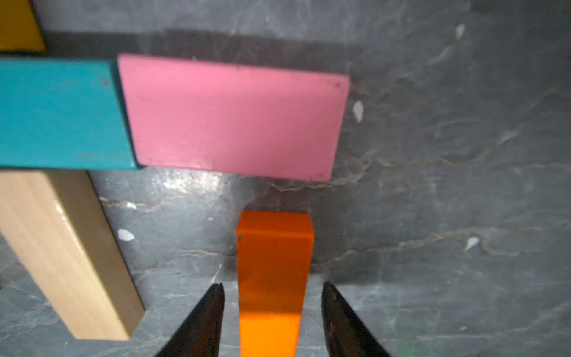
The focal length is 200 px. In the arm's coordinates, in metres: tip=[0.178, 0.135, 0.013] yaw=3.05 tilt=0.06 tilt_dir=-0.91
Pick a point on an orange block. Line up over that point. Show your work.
Orange block: at (274, 253)
Where the gripper would land: (279, 292)
Offset right in the image ≈ -0.003 m
Offset up in the image ≈ 0.029 m
Image right, in the arm's axes = (cos(yaw), sin(yaw)) = (cos(3.05), sin(3.05)) = (-0.996, 0.091)
Image up, in the arm's axes = (-sin(yaw), cos(yaw)) = (-0.091, -0.996)
Move = offset right × image right + offset up × image up = -0.003 × (-0.996, 0.091) + 0.029 × (-0.091, -0.996) = (0.000, -0.029) m
Goal = tip + move = (0.178, 0.135) + (0.000, -0.029) = (0.178, 0.106) m
Distance to move = √(0.000² + (-0.029)²) = 0.029 m
Lined up before the move (within 0.02 m)? 0.029 ≥ 0.02, so no
